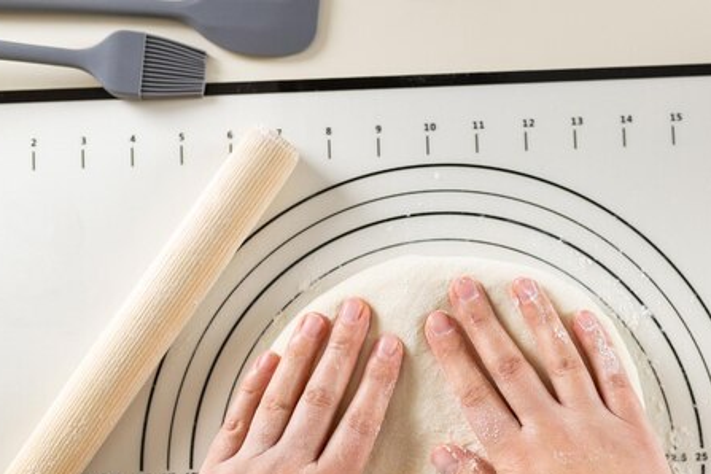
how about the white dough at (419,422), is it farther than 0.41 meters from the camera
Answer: Yes.
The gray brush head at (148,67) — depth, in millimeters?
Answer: 651 millimeters.
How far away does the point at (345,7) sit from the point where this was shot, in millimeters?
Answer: 658 millimeters.
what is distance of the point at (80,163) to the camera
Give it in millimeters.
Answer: 656 millimeters.
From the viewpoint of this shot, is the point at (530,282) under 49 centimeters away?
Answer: No.
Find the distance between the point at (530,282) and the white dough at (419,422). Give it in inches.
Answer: 3.5 inches.
